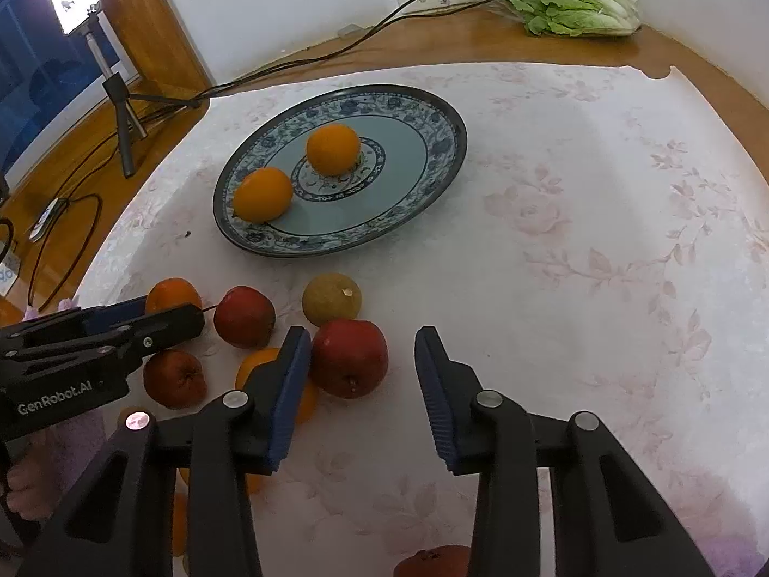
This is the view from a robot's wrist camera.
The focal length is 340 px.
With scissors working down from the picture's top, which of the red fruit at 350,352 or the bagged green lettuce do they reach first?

the bagged green lettuce

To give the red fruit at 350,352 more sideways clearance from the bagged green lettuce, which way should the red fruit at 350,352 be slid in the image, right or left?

left

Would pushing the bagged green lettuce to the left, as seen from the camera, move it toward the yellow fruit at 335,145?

yes

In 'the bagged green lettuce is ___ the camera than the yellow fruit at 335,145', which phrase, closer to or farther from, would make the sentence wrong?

closer to

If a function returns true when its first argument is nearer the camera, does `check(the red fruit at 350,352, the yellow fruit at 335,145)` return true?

yes

